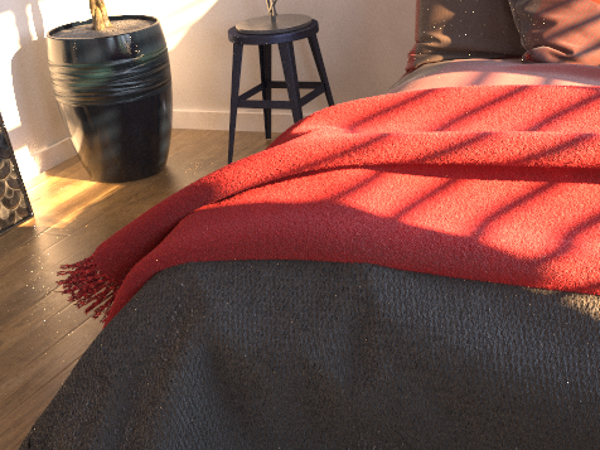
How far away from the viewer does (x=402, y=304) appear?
6.59 ft

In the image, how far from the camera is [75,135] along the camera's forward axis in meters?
4.17

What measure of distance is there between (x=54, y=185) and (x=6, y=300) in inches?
41.6

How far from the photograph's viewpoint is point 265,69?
14.5 ft

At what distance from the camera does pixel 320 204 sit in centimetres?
222

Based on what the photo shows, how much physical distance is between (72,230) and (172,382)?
1.75m

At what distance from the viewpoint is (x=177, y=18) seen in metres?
4.68

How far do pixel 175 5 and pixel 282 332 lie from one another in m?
2.83

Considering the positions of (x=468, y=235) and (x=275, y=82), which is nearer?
(x=468, y=235)

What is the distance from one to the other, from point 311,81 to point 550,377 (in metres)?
2.80

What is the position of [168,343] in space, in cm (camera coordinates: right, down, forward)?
(-26, 23, 220)

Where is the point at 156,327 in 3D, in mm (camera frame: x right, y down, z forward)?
(-285, 204, 2219)

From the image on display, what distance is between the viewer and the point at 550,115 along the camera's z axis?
238cm

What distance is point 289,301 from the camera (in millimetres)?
2112

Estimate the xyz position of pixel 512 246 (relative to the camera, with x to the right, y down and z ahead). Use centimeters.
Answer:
(38, 4, 198)

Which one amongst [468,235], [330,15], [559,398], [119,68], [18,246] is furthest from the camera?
[330,15]

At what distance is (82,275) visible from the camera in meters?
2.66

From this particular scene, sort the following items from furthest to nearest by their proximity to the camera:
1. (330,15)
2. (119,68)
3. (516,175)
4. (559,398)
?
(330,15), (119,68), (516,175), (559,398)

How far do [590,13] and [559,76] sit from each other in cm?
26

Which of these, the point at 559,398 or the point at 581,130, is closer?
the point at 559,398

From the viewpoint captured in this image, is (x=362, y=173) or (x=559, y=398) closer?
(x=559, y=398)

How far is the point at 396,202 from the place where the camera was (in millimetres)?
2178

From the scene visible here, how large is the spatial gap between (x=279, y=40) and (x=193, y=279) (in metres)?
1.97
